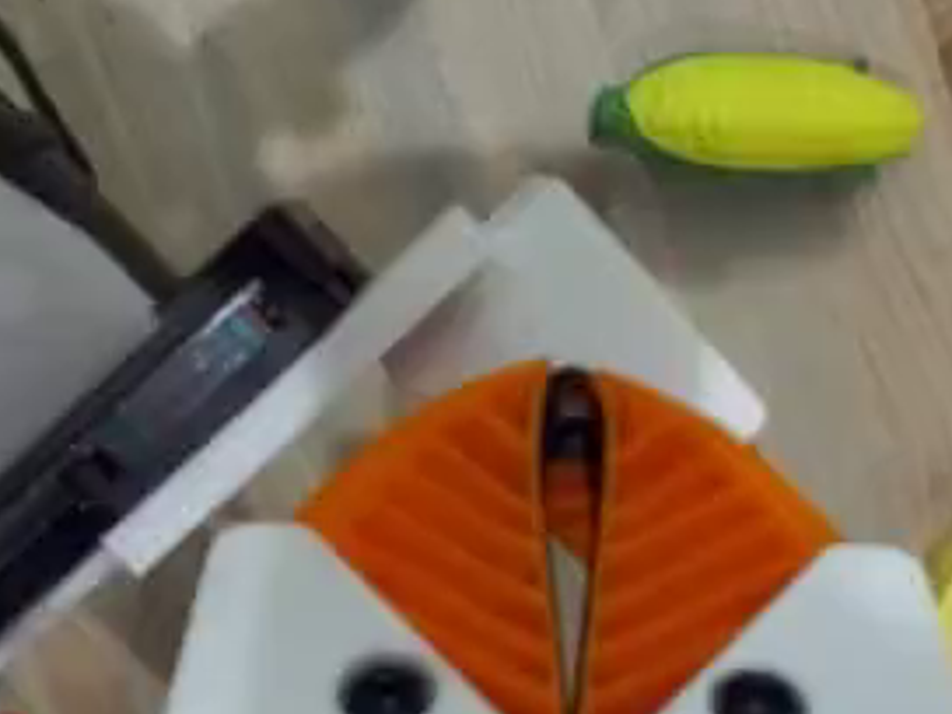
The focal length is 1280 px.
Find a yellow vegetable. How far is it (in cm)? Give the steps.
Location: (771, 113)
Endpoints: (593, 112), (918, 112)
Size in the image = 918 - 593 = 325 px
Physical size ≈ 8.9 cm
Depth = focal length · physical size / size in the image = 1280 · 8.9 / 325 = 35.1 cm
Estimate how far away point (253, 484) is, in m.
0.380
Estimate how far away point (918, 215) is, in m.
0.378
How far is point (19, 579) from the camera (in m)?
0.190
